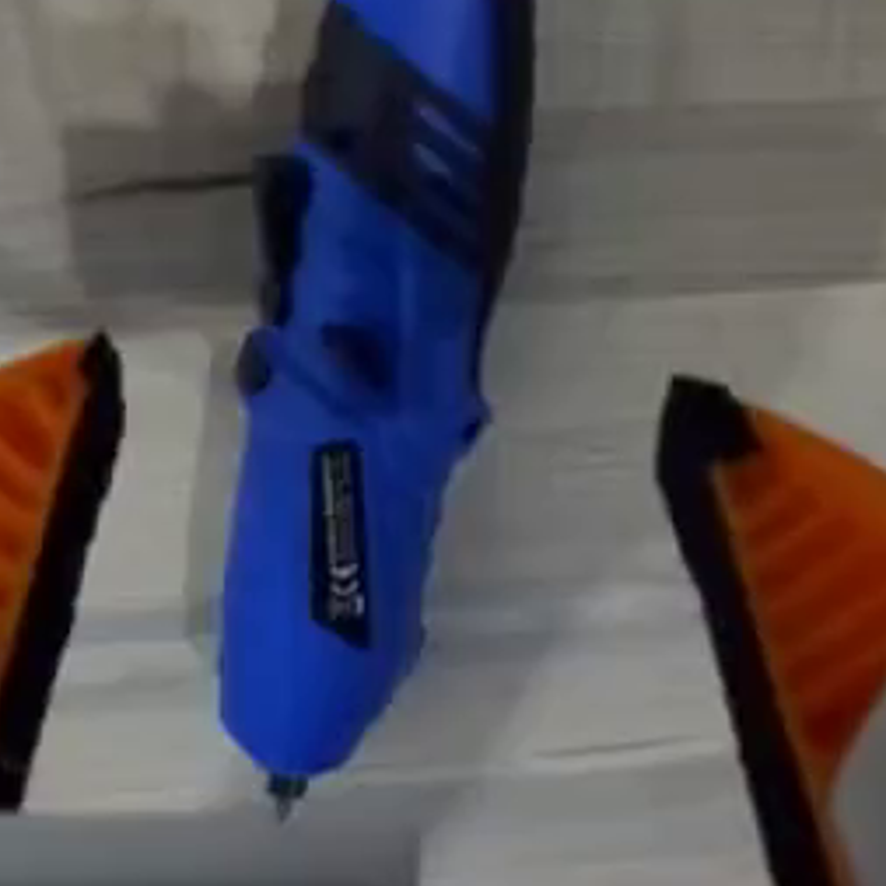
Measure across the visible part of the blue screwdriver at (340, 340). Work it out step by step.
Physical size ≈ 4.6 cm
Edge pixels: (256, 327), (477, 363)
Size in the image = sqrt((477 - 256)^2 + (363 - 327)^2) = 224 px
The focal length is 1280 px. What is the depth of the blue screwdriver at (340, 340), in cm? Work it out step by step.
Depth = focal length * physical size / size in the image = 1280 * 4.6 / 224 = 26.3 cm
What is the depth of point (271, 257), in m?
0.260
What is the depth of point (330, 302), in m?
0.254
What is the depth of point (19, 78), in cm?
26.5
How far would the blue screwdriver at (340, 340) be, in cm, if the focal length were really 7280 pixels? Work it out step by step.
Depth = focal length * physical size / size in the image = 7280 * 4.6 / 224 = 149.5 cm
